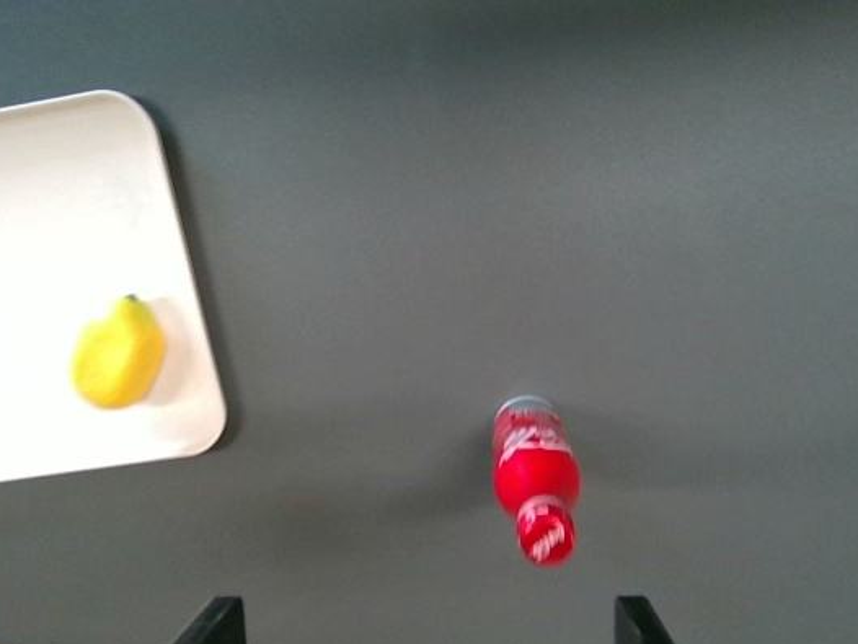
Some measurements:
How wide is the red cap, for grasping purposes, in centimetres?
2.6
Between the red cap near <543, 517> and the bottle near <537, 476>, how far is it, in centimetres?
3.1
